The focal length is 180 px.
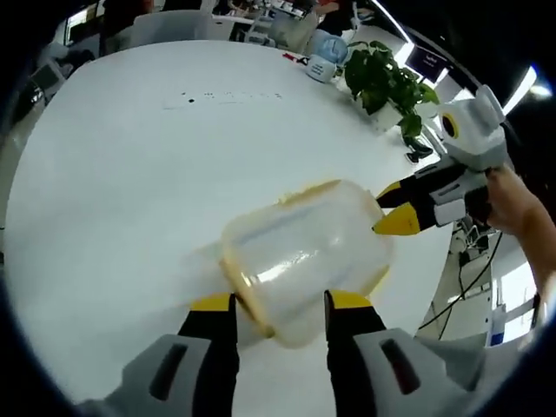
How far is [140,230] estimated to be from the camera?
0.502 ft

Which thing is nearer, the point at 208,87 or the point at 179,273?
the point at 179,273

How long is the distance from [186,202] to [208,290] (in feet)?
0.326

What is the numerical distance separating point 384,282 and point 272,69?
0.649m

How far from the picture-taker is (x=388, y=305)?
229mm

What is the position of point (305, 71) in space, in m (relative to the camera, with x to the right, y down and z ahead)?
(0.093, -0.536, 0.573)

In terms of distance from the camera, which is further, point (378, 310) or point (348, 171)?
point (348, 171)

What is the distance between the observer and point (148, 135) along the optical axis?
0.205 metres

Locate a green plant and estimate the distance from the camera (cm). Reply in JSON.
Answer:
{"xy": [387, 82], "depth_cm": 37.1}

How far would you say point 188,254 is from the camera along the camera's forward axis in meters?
0.166

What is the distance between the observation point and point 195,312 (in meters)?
0.074

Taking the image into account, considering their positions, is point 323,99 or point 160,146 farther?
point 323,99

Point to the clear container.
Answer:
(304, 256)

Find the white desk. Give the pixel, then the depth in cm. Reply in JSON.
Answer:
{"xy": [129, 173], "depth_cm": 17.2}

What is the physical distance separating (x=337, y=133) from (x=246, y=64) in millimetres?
362

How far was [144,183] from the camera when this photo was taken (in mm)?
176

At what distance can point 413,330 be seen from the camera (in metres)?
0.223

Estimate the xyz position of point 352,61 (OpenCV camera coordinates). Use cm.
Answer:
(22.5, -46.9, 41.4)

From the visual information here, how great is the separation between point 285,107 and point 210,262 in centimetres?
34.9

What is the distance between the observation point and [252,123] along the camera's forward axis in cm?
29.4
